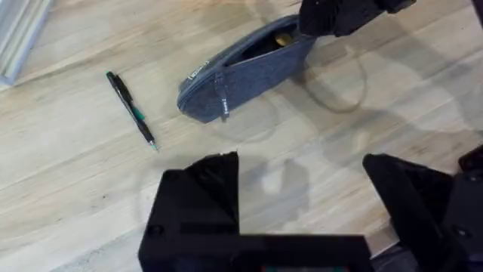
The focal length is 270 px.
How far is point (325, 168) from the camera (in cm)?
46.3
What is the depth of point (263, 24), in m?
0.479
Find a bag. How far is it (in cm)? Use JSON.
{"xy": [262, 60], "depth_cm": 37.9}
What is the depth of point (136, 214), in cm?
41.8
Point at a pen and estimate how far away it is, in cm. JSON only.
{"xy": [121, 90], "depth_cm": 43.0}
